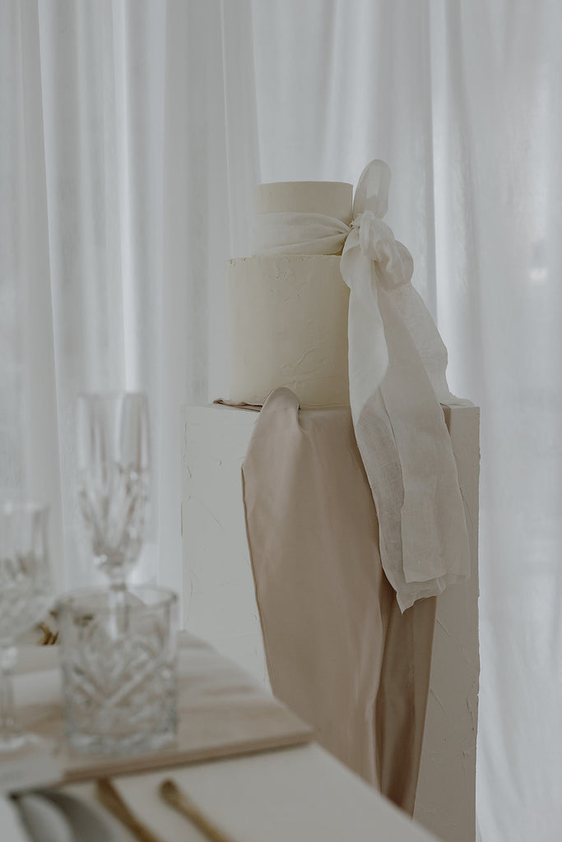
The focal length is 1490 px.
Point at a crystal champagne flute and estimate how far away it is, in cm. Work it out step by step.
Pixel: (113, 478)
Edges: (112, 393), (115, 589)
Size in the image = √((115 − 112)² + (589 − 393)²) = 196 px
Actual size ≈ 15.3 cm
Depth = focal length × actual size ÷ size in the image = 1490 × 15.3 ÷ 196 = 116.3 cm
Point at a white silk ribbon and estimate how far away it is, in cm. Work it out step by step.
Pixel: (389, 386)
Edges: (365, 168), (440, 592)
Size in the image = √((440 − 365)² + (592 − 168)²) = 431 px
Actual size ≈ 51.3 cm
Depth = focal length × actual size ÷ size in the image = 1490 × 51.3 ÷ 431 = 177.3 cm
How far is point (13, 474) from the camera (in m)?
2.170
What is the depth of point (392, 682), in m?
1.788
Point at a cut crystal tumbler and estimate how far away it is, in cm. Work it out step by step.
Pixel: (118, 668)
Edges: (118, 593), (119, 752)
Size in the image = √((119 − 118)² + (752 − 593)²) = 159 px
Actual size ≈ 12.0 cm
Depth = focal length × actual size ÷ size in the image = 1490 × 12.0 ÷ 159 = 112.5 cm
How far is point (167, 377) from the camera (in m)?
2.285
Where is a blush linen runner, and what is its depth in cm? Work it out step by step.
Pixel: (334, 598)
Edges: (276, 392), (401, 807)
Size in the image = √((401 − 276)² + (807 − 392)²) = 433 px
Actual size ≈ 50.7 cm
Depth = focal length × actual size ÷ size in the image = 1490 × 50.7 ÷ 433 = 174.5 cm
